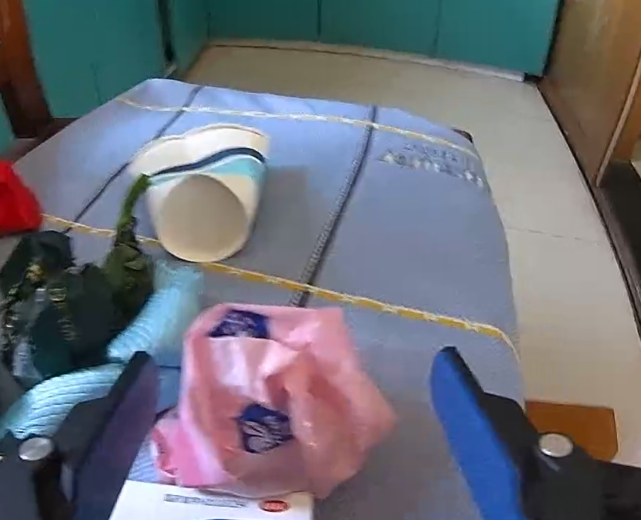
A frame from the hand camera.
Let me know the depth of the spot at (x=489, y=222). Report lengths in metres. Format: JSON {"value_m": 0.267}
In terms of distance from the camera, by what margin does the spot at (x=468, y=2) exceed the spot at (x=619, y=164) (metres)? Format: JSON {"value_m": 0.181}
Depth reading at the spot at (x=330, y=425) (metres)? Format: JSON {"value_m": 0.129}
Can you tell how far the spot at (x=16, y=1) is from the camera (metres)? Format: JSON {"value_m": 0.285}
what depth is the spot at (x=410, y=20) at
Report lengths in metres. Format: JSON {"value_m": 1.388}
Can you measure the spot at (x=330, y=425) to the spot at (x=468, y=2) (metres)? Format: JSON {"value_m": 1.567}
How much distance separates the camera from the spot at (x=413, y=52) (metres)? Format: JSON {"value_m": 1.473}
